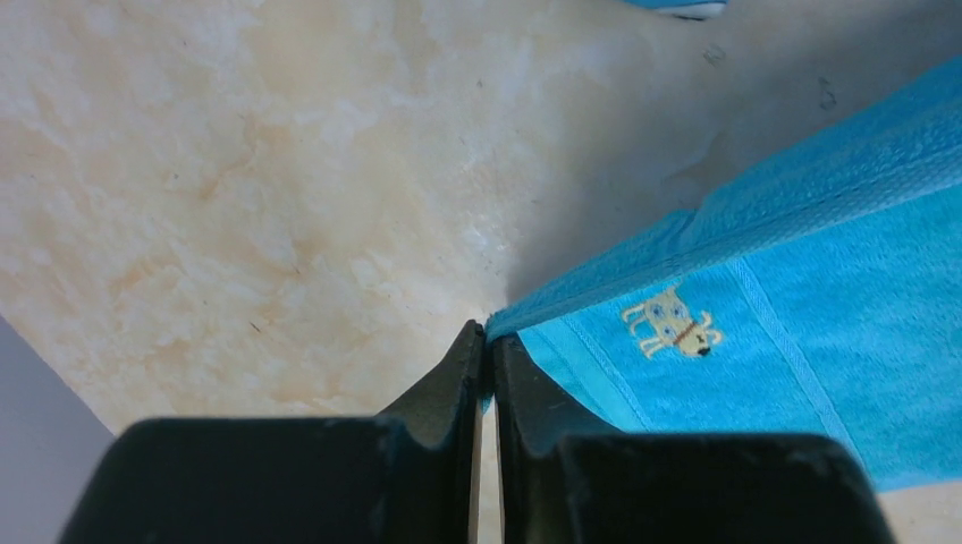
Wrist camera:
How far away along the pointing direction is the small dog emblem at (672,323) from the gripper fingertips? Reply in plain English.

35 millimeters or so.

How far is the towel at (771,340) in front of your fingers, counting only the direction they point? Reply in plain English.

25 millimeters or so.

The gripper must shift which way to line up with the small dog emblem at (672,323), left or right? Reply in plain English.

For the small dog emblem at (672,323), it's right.

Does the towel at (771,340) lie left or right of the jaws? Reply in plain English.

Right, judging by the image.

